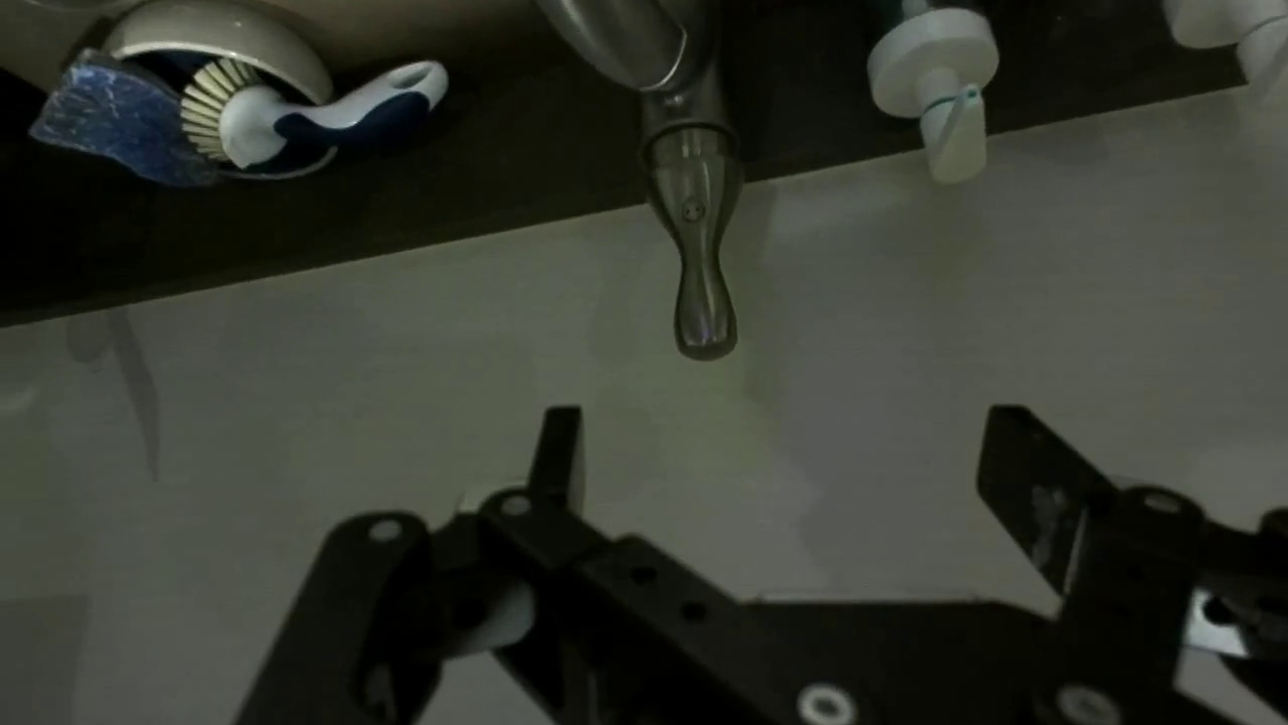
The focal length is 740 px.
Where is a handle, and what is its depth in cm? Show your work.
Position in the image: (382, 112)
Edges: (287, 139), (448, 85)
Size in the image = √((448 − 287)² + (139 − 85)²) = 170 px
Real size ≈ 10.4 cm
Depth = focal length × real size / size in the image = 740 × 10.4 / 170 = 45.3 cm
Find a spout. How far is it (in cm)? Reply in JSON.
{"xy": [695, 169], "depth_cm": 33.6}
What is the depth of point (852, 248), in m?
0.443
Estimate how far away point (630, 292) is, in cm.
47.0
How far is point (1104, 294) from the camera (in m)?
0.406
